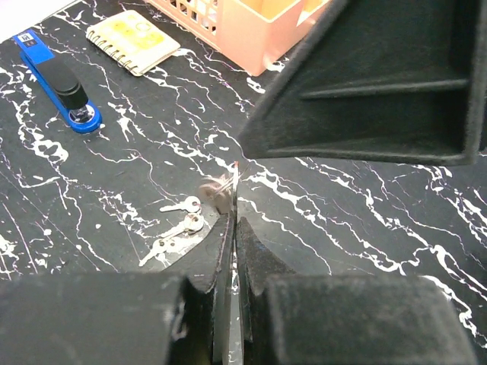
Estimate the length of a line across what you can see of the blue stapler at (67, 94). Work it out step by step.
Physical size ≈ 14.9 cm
Endpoints: (23, 32), (93, 130)
Apparent size = sqrt((93 - 23)^2 + (130 - 32)^2) = 120 px
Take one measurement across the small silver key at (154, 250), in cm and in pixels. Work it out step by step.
Physical size ≈ 3.4 cm
Endpoints: (139, 266), (164, 241)
Apparent size = sqrt((164 - 139)^2 + (266 - 241)^2) = 35 px
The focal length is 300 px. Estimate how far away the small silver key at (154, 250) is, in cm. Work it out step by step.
Depth = focal length * physical size / apparent size = 300 * 3.4 / 35 = 29.1 cm
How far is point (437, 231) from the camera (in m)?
0.36
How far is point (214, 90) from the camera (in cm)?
40.4
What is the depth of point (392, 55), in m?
0.09
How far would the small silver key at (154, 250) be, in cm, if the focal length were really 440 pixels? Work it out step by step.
Depth = focal length * physical size / apparent size = 440 * 3.4 / 35 = 42.7 cm
